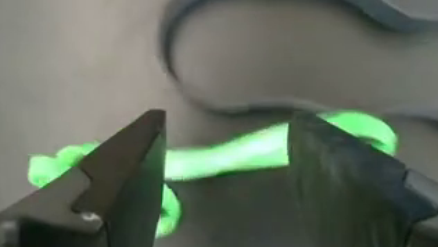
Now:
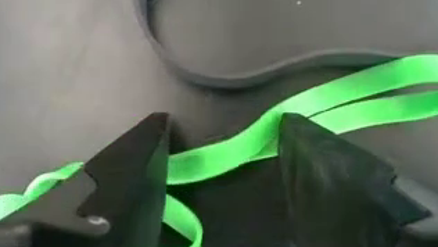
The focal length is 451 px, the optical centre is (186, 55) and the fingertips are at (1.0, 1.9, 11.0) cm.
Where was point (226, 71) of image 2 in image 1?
[217, 98]
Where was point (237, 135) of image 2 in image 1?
[219, 147]
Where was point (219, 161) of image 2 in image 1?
[204, 166]
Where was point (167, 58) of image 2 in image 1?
[174, 81]
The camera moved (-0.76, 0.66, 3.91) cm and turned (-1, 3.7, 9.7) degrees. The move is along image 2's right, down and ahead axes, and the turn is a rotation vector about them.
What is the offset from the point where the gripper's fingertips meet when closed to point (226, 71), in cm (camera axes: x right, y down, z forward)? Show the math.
Same point in image 1: (217, 98)
Lens distortion: small
With the camera's turn undone = (217, 98) rotated by (1, -3.7, -9.7) degrees = (194, 87)
Shift in x = 194 - 226 = -32 px
Pixels from centre = 194 - 186 = 8 px
Depth = (focal length * move right - pixels from centre * move ahead) / shift = (451 * (-0.76) - 8 * 3.91) / (-32) = (-342.76 - 31.28) / (-32) = -374.04 / (-32) = 11.7 cm
Right of the camera = (x - centre x) * depth / focal length = (226 - 186) * 11.7 / 451 = 1.0 cm
Down from the camera = (y - centre y) * depth / focal length = (71 - 55) * 11.7 / 451 = 0.4 cm
Offset = (right, down, depth) - fingertips = (1.0, 0.4, 11.7) - (1.0, 1.9, 11.0) = (0.0, -1.5, 0.7) cm
Between the fingers? maybe
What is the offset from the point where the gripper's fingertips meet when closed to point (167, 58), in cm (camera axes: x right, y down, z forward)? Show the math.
Same point in image 1: (174, 81)
Lens distortion: small
With the camera's turn undone = (174, 81) rotated by (1, -3.7, -9.7) degrees = (149, 77)
Shift in y = 77 - 58 = 19 px
Pixels from centre = 77 - 55 = 22 px
Depth = (focal length * move down - pixels from centre * move ahead) / shift = (451 * 0.66 - 22 * 3.91) / 19 = (297.66 - 86.02) / 19 = 211.64 / 19 = 11.1 cm
Right of the camera = (x - centre x) * depth / focal length = (167 - 186) * 11.1 / 451 = -0.5 cm
Down from the camera = (y - centre y) * depth / focal length = (58 - 55) * 11.1 / 451 = 0.1 cm
Offset = (right, down, depth) - fingertips = (-0.5, 0.1, 11.1) - (1.0, 1.9, 11.0) = (-1.5, -1.8, 0.1) cm
Between the fingers? maybe
